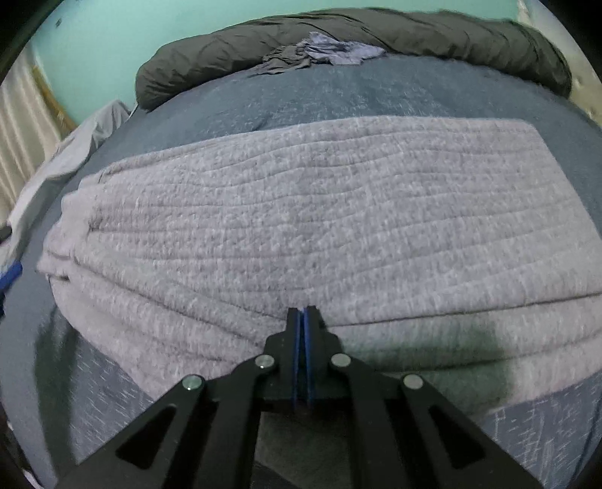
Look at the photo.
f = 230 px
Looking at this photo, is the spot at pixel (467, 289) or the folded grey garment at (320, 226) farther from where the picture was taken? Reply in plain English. The folded grey garment at (320, 226) is deeper.
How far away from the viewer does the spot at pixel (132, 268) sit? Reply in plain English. Roughly 12.3 cm.
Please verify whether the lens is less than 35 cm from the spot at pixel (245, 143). yep
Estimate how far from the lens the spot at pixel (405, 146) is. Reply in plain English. 13.5 cm.
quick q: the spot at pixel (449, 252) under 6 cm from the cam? nope
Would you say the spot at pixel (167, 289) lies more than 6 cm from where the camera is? yep
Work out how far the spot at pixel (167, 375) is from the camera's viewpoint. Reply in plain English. Close to 9.6 cm.
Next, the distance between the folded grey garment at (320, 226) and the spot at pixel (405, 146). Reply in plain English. Best guess: 8.7 cm.
